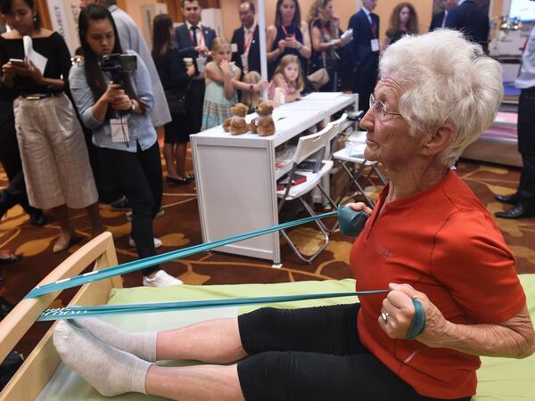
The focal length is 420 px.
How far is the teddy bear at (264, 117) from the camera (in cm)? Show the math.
Opposite edges: (262, 101), (262, 136)
Actual span ≈ 21.9 cm
Apparent span = 136 - 101 = 35 px
Distance from the camera = focal length · actual span / apparent span = 420 · 21.9 / 35 = 262.8 cm
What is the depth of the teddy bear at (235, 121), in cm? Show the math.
Opposite edges: (237, 103), (237, 135)
Actual span ≈ 21.2 cm
Apparent span = 135 - 103 = 32 px
Distance from the camera = focal length · actual span / apparent span = 420 · 21.2 / 32 = 278.2 cm
